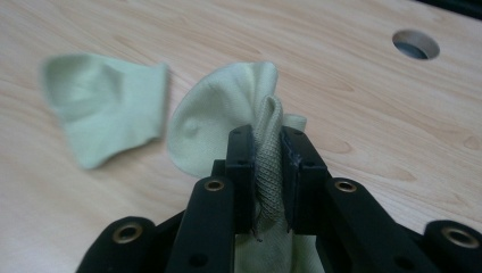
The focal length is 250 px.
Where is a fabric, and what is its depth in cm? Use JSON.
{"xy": [105, 91], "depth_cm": 21.7}
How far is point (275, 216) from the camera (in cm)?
9.6
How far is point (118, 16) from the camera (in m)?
0.279
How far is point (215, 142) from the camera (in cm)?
16.1
